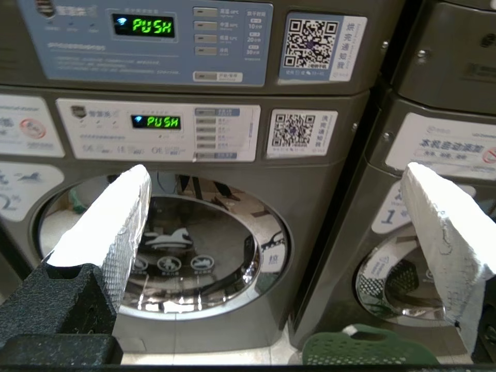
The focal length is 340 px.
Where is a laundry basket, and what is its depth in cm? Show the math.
Position in the image: (367, 348)
Opposite edges: (304, 344), (420, 344)
Size in pixels = 420 - 304 = 116 px
Physical size ≈ 33.4 cm
Depth = focal length × physical size / size in pixels = 340 × 33.4 / 116 = 97.9 cm
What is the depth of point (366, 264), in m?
0.787
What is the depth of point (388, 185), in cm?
61.1
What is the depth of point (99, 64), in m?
0.427
